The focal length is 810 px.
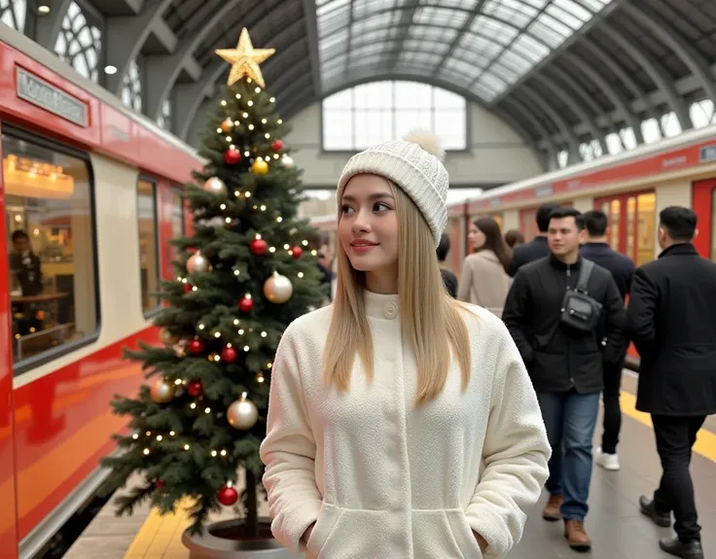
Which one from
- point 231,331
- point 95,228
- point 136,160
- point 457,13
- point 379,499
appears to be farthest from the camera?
point 457,13

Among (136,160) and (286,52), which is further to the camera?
(286,52)

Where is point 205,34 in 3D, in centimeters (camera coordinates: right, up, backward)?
(-320, 515, -1708)

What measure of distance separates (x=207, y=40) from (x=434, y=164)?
19.0m

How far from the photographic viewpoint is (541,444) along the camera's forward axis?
1934 millimetres

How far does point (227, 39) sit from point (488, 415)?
2046 centimetres

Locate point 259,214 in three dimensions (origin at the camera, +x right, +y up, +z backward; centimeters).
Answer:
(-49, 33, -406)

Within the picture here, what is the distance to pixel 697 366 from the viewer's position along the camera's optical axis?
166 inches

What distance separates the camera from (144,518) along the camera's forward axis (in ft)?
16.4

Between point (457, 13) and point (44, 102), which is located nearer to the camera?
point (44, 102)

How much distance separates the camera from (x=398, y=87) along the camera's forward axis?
4447cm

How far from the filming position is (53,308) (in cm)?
462

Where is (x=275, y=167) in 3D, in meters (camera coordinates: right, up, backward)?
(-0.41, 0.56, -4.07)

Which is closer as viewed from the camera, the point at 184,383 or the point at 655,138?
the point at 184,383

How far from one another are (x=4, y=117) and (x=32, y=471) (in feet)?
5.63

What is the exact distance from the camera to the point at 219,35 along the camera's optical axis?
2033 cm

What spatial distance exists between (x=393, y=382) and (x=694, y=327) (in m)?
2.94

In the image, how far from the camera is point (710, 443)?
20.7 ft

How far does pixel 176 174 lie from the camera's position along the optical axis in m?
8.33

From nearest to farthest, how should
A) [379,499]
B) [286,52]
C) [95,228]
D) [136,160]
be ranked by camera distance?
[379,499], [95,228], [136,160], [286,52]

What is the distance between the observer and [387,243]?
1875 mm

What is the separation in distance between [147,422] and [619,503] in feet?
9.80

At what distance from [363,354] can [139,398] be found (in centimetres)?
255
